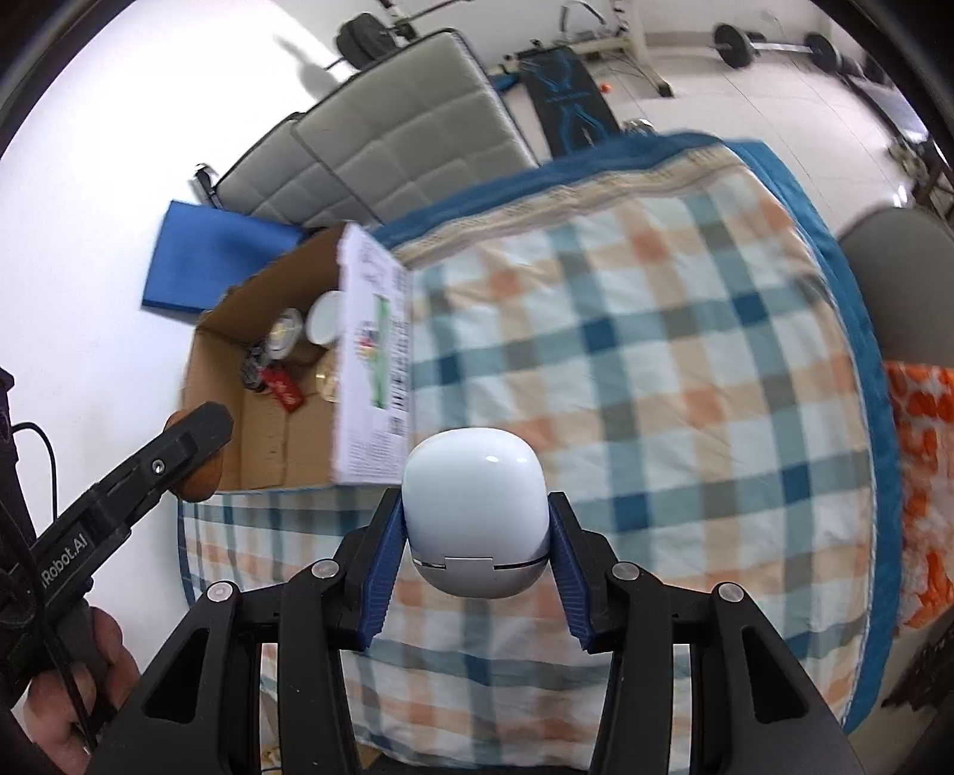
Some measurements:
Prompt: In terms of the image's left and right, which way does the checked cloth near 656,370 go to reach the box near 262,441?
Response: left

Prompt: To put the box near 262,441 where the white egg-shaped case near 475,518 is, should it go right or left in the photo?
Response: right

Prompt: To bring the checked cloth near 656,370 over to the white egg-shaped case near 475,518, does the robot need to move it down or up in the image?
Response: down

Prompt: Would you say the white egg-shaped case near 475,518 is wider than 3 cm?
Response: yes

